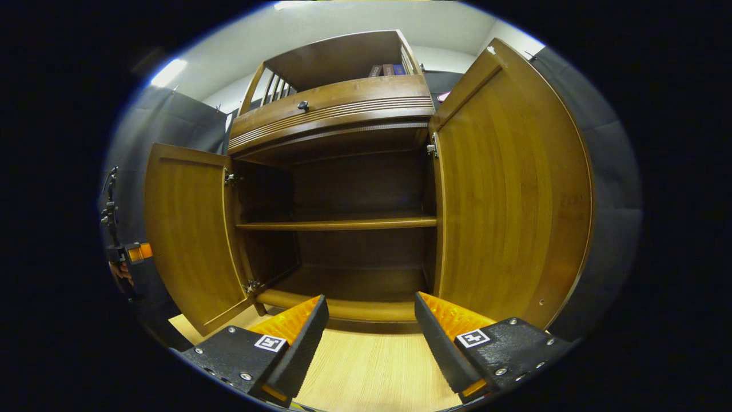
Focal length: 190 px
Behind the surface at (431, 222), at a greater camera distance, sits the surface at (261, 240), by 8.1 inches.
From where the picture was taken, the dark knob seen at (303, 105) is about 12.7 inches away.
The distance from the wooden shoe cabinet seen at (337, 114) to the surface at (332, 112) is 0.6 inches.
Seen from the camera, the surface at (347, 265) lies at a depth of 30.4 inches.
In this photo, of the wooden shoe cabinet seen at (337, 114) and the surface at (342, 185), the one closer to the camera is the wooden shoe cabinet seen at (337, 114).
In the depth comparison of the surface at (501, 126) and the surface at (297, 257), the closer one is the surface at (501, 126).
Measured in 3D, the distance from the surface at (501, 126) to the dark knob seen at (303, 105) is 14.9 inches.
